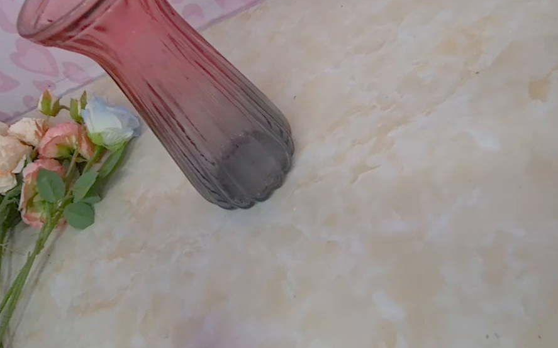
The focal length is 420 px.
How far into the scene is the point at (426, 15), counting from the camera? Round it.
about 0.41 meters
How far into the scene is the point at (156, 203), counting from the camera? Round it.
about 0.45 meters
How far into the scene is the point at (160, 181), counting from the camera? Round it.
about 0.47 meters
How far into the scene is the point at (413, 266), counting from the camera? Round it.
about 0.30 meters
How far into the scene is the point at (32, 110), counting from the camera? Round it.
about 0.76 meters
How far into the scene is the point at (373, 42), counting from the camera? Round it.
about 0.42 meters
